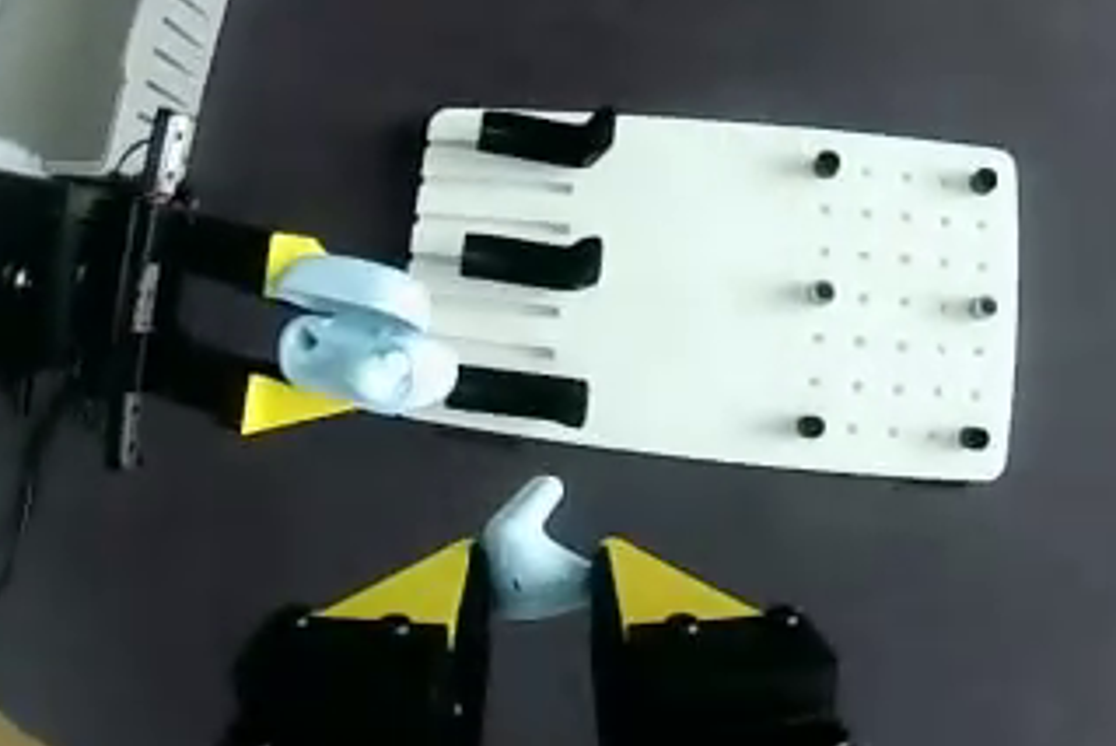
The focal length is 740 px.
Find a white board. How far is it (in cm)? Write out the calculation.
Location: (701, 341)
Endpoints: (701, 458), (729, 123)
Span in pixels = sqrt((729 - 701)**2 + (458 - 123)**2) = 336 px
True span ~ 15.8 cm
Distance = focal length * true span / span in pixels = 740 * 15.8 / 336 = 34.8 cm
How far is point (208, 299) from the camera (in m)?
0.40
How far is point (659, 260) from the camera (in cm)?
34.2
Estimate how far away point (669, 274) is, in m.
0.34
